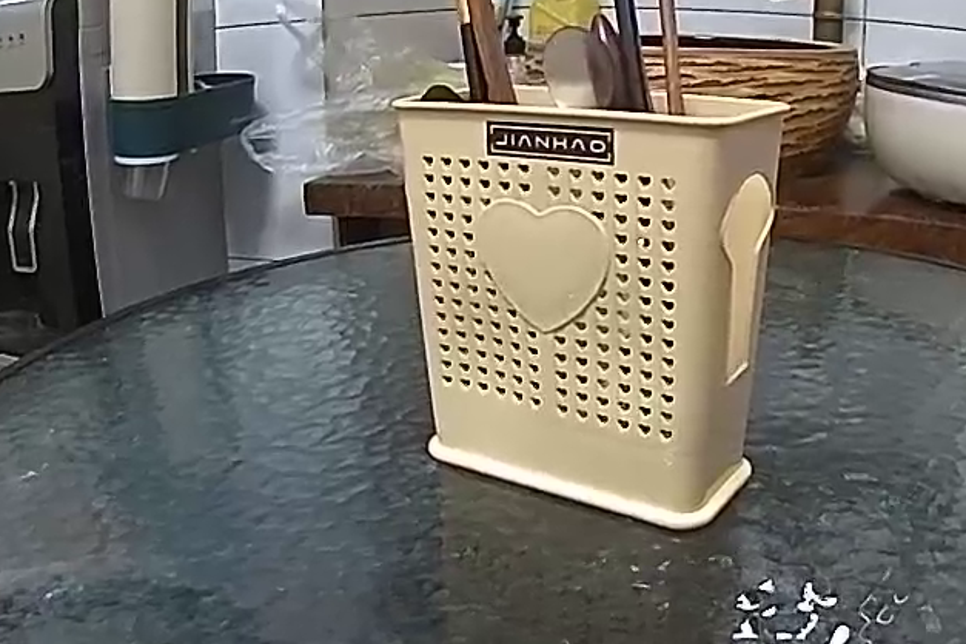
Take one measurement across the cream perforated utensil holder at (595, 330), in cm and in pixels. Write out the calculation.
Physical span ~ 14.0 cm
Edge pixels: (413, 265), (764, 299)
Apparent span = sqrt((764 - 413)**2 + (299 - 265)**2) = 353 px
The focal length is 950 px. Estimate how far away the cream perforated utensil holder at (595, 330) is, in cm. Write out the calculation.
Distance from the camera = focal length * physical span / apparent span = 950 * 14.0 / 353 = 37.7 cm
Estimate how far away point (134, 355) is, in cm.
53.5
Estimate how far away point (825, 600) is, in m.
0.317
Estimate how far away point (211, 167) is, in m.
1.087
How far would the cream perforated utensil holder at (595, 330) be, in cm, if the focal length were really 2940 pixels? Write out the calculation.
Distance from the camera = focal length * physical span / apparent span = 2940 * 14.0 / 353 = 116.6 cm
